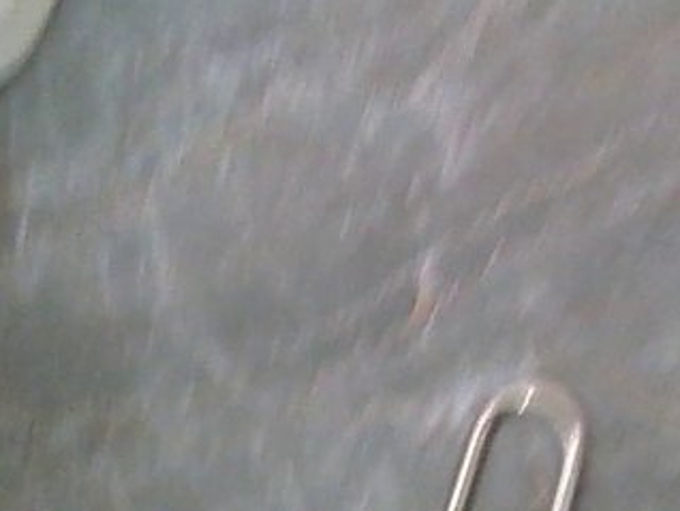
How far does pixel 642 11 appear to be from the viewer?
181 mm

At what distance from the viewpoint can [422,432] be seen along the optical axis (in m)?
0.176

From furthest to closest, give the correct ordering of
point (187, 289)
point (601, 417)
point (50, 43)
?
point (50, 43) → point (187, 289) → point (601, 417)

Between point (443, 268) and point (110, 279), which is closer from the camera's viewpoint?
point (443, 268)

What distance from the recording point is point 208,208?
8.49 inches

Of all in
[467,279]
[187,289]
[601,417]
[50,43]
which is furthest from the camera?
[50,43]

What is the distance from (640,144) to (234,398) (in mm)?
107

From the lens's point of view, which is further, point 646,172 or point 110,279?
point 110,279

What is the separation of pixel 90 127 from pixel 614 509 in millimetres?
168

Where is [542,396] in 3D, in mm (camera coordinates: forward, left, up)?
(167, -41, -29)

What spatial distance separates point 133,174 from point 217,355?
0.188 ft

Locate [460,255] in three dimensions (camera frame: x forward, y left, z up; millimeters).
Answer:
(183, -27, 0)

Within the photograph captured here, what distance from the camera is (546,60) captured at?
18.8 centimetres

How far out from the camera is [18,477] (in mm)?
216

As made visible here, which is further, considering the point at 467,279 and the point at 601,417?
the point at 467,279

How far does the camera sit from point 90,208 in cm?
23.1

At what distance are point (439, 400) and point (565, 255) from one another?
4.1cm

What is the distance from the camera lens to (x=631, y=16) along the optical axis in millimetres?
182

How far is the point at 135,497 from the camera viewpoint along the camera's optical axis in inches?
7.91

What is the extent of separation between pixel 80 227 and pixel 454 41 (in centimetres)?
10.8

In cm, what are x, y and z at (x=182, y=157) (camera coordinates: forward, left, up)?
(22.4, 3.9, 2.5)

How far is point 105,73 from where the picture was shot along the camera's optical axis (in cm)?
24.4

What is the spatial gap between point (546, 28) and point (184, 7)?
0.103 m
